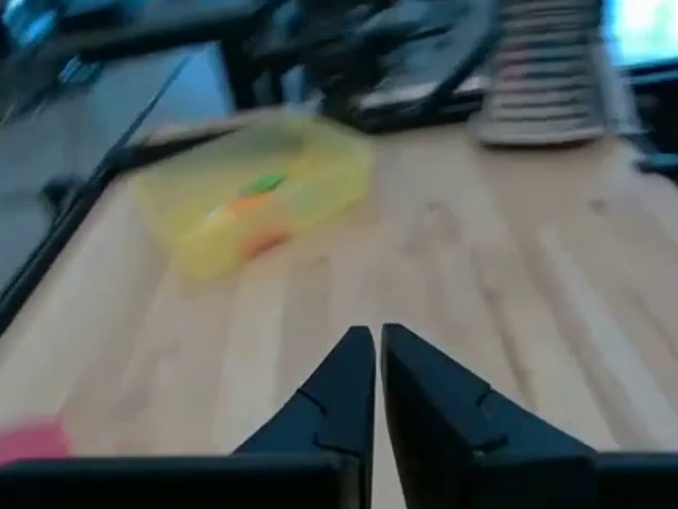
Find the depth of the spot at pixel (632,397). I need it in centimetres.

about 36.7cm

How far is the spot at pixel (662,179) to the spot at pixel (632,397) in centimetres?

about 31.8cm

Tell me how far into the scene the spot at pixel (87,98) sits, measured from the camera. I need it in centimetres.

about 409.7cm

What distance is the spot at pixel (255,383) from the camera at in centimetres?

about 42.8cm

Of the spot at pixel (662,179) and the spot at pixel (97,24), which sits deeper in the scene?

the spot at pixel (97,24)

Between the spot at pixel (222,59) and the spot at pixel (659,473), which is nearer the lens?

the spot at pixel (659,473)

